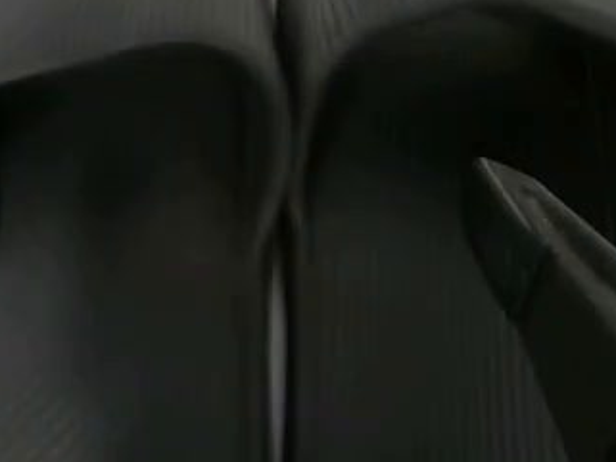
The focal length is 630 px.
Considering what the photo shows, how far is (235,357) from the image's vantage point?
14.7 centimetres

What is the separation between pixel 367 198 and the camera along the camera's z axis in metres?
0.164

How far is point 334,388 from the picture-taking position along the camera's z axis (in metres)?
0.147

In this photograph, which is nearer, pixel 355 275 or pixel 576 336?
pixel 576 336

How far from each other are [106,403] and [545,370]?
0.300 feet

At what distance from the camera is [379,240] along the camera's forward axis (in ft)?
0.531

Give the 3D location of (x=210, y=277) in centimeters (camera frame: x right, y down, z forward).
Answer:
(-2.4, 1.1, 15.2)

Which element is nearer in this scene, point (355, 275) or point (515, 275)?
point (515, 275)

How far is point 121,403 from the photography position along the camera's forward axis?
0.141m

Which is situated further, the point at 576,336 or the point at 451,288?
the point at 451,288

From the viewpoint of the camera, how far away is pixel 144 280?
0.151 m

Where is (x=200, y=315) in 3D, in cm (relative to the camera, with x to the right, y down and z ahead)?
(-2.6, 2.0, 14.9)

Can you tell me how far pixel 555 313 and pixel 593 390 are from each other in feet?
0.040

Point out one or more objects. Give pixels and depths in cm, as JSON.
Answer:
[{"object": "black slippers", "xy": [119, 307], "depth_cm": 14.8}]

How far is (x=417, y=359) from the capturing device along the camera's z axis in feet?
0.498

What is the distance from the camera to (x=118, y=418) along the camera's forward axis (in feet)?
0.458

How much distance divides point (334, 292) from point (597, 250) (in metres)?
0.067
